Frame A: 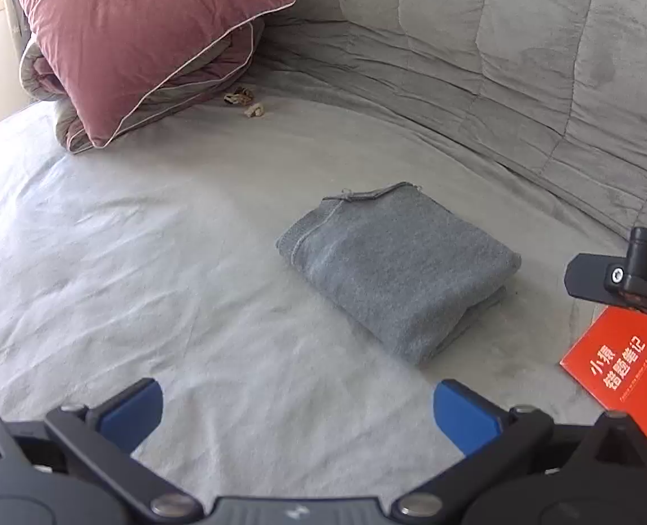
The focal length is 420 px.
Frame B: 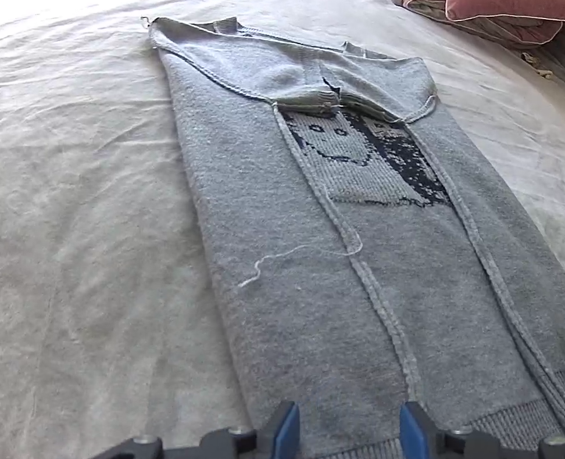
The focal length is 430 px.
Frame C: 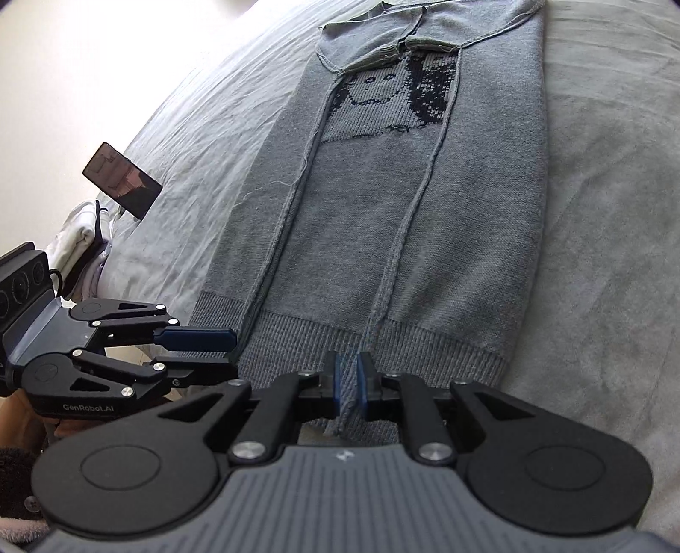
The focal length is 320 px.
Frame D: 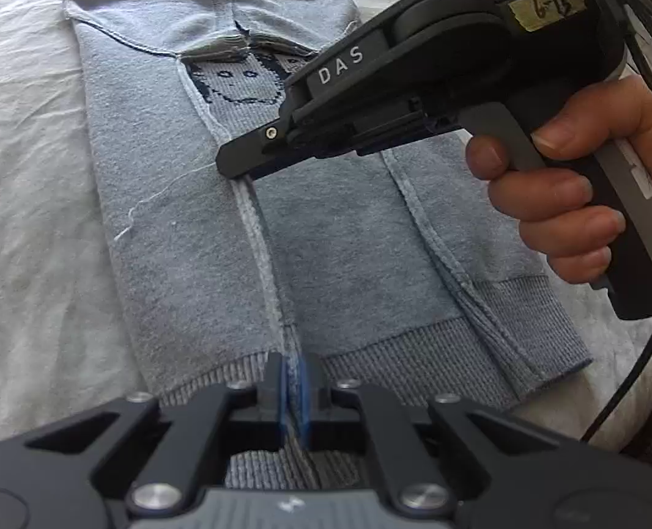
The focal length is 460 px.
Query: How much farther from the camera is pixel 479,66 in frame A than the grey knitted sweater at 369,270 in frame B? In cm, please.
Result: 27.3
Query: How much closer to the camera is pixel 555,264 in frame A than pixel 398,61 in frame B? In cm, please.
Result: 11.0
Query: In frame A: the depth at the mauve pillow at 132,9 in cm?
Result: 51.5
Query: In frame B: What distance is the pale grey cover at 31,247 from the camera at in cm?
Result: 20.4
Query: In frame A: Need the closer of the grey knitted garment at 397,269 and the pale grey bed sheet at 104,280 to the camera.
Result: grey knitted garment
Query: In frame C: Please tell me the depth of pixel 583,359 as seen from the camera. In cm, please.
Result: 11.0
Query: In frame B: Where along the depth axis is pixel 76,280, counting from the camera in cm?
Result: 19.7
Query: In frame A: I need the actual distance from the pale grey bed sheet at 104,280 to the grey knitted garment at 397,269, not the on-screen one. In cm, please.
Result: 33.0
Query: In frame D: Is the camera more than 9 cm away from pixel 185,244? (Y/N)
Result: Y
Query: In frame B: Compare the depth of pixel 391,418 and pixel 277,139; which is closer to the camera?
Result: pixel 391,418
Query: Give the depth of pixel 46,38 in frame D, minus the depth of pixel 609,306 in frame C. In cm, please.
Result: 22.4
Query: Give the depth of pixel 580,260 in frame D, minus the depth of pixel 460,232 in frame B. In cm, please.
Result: -11.7
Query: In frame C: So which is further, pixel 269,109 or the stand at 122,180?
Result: stand at 122,180
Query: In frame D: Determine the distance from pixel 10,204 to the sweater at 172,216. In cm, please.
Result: 10.6
